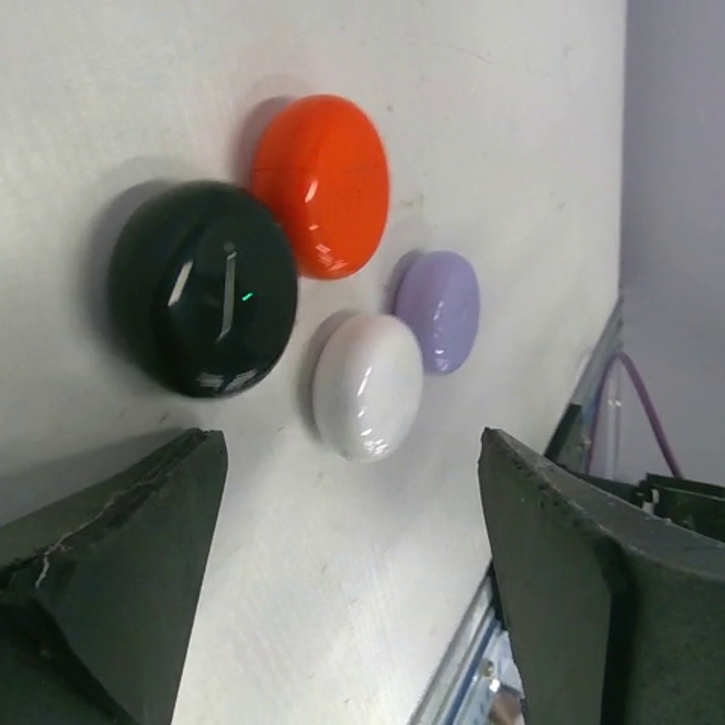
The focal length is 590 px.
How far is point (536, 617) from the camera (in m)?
0.100
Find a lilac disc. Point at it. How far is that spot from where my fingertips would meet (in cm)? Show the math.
Where the fingertips would meet: pixel (345, 440), depth ≈ 14.9 cm
Lilac disc: pixel (437, 301), depth ≈ 21.8 cm
Ahead = object depth − fingertip depth = 21.8 − 14.9 = 6.9 cm
Right of the fingertips ≈ 3.4 cm
Down from the fingertips ≈ -4.3 cm
Total distance = √(ahead² + right² + down²) = √(6.9² + 3.4² + (-4.3)²) = 8.8 cm
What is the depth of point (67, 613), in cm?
7.3
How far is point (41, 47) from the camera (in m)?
0.106
